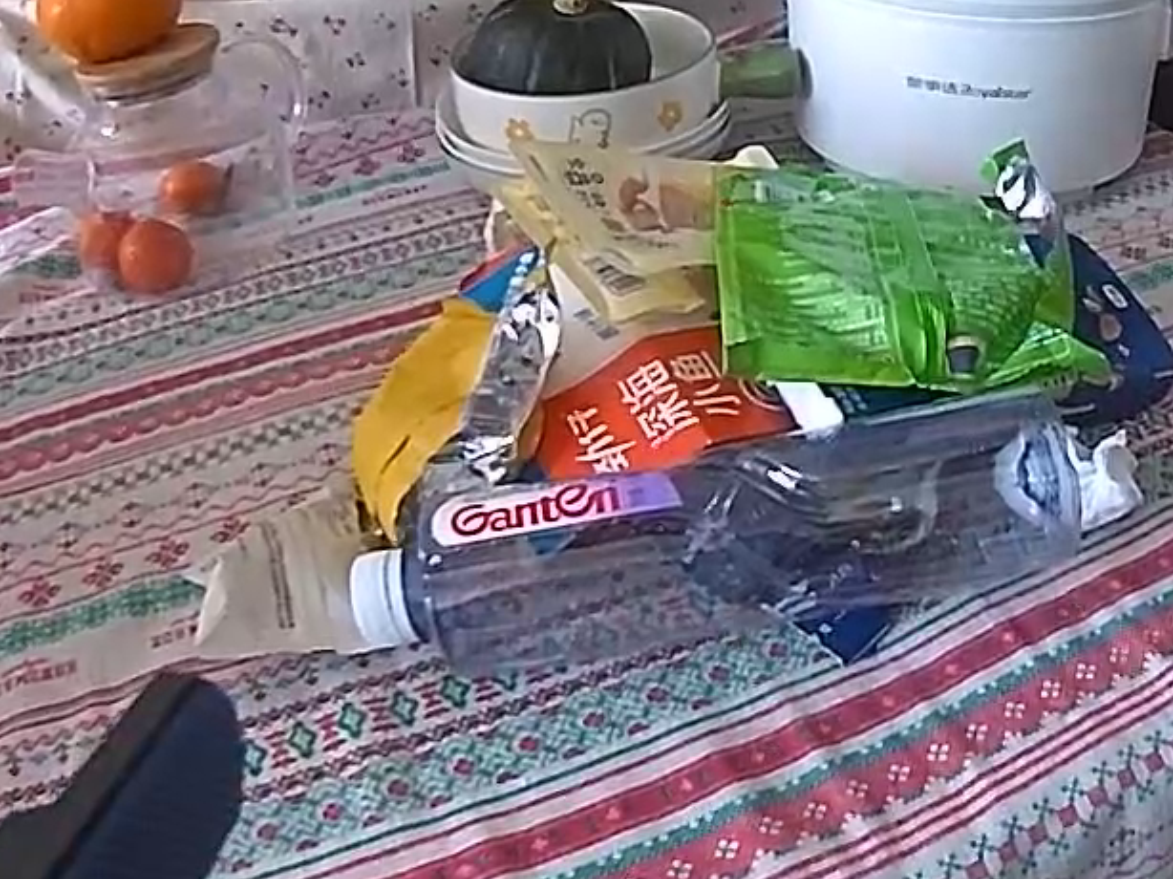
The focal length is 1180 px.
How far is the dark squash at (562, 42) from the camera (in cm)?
58.4
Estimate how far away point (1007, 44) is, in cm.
49.9
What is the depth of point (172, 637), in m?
0.37
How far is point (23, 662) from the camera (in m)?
0.35
